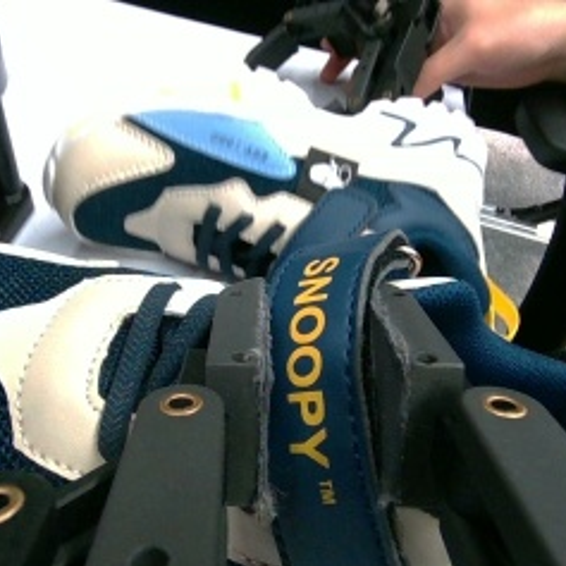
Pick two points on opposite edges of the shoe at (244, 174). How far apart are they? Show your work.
Physical size ≈ 21.1 cm
Edges: (46, 182), (483, 165)
Size in the image = √((483 − 46)² + (182 − 165)²) = 437 px
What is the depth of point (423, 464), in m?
0.079
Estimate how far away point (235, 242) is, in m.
0.231
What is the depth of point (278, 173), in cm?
21.6
